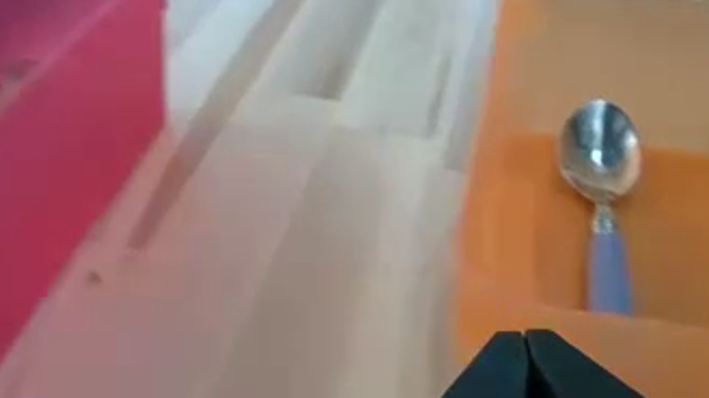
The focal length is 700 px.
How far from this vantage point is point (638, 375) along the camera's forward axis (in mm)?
142

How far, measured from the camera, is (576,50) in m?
0.285

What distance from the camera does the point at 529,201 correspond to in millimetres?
273

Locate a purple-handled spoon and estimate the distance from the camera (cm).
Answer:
(593, 192), 26.5 cm

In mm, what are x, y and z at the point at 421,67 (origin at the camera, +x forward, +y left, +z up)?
(361, -35, 67)

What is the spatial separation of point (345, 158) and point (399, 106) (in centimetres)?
4.9

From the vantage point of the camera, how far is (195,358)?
0.216 meters

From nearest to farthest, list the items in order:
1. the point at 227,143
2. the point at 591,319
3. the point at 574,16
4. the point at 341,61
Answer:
the point at 591,319 → the point at 574,16 → the point at 227,143 → the point at 341,61

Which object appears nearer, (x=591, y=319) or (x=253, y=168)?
(x=591, y=319)

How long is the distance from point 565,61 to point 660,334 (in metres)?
0.181

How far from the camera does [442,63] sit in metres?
0.364

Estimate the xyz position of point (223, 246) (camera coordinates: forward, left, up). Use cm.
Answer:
(25.5, 4.5, -1.7)

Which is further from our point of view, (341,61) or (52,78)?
(341,61)

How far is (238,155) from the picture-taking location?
0.298 meters

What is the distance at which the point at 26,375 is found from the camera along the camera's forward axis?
21.3 centimetres

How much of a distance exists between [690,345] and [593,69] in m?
0.181

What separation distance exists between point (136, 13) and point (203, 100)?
0.069 metres

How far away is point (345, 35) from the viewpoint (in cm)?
38.9
